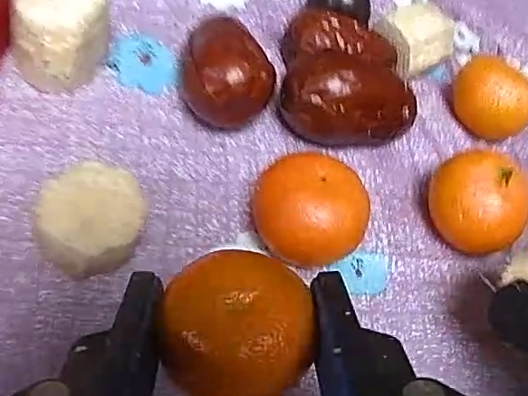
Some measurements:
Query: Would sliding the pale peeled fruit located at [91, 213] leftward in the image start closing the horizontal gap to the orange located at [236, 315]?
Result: no
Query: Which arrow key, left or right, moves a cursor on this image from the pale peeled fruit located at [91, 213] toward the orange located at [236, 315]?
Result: right
